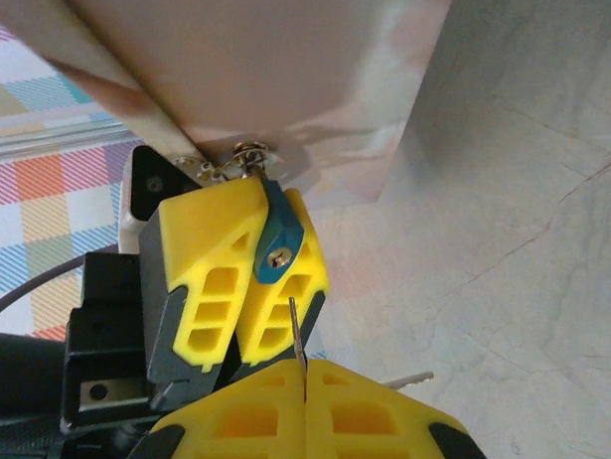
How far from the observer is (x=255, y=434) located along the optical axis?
0.240ft

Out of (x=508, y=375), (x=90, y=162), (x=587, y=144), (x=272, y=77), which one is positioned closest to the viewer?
(x=272, y=77)

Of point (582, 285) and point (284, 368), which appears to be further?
point (582, 285)

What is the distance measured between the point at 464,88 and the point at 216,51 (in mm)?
141

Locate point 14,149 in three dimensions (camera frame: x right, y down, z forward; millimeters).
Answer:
(-592, -163, 778)

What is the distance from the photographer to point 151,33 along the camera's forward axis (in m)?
0.075

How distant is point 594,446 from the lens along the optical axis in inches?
6.11

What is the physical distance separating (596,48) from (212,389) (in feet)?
0.555

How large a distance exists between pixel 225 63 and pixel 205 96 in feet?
0.044

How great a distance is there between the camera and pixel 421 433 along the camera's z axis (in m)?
0.060

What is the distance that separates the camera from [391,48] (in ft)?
0.298

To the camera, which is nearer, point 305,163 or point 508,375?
point 305,163

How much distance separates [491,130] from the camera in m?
0.173

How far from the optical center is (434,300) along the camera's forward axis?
0.845 ft

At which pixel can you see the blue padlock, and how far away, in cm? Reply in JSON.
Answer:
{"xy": [275, 242], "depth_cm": 11.4}

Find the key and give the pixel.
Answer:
(297, 337)

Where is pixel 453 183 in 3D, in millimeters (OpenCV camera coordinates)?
(79, -25, 209)

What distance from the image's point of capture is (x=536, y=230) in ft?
0.522

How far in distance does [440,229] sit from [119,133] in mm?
780
